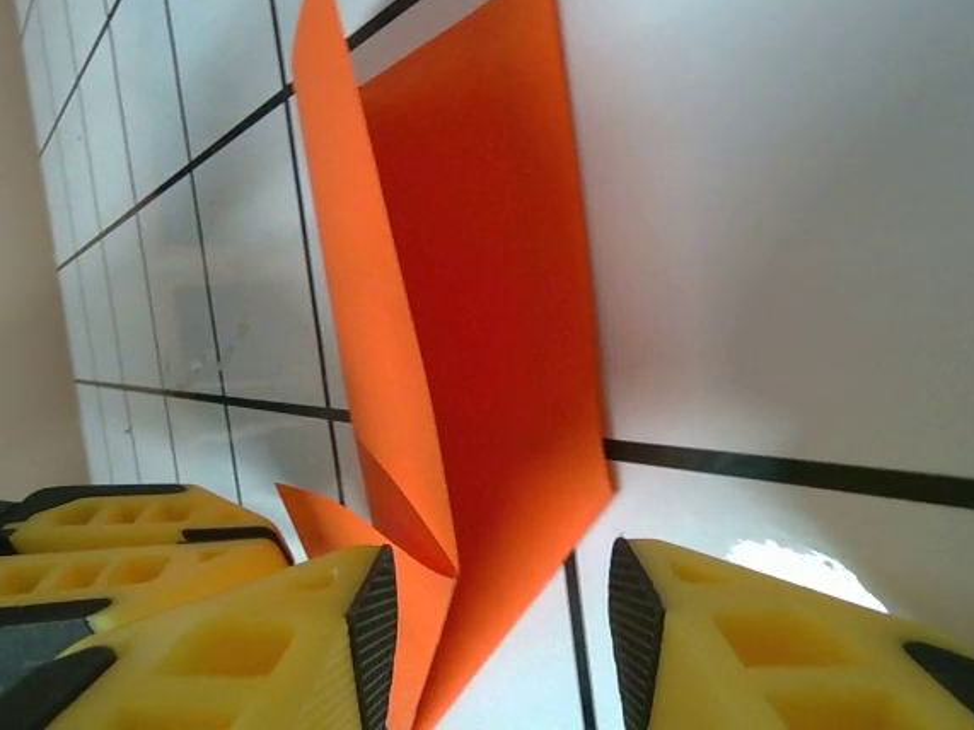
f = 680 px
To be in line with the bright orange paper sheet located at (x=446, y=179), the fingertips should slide 1.2 cm left.
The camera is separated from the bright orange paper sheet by 14.9 cm.
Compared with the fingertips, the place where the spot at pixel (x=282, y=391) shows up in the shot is higher.
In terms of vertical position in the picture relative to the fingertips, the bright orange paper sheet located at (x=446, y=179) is further up.
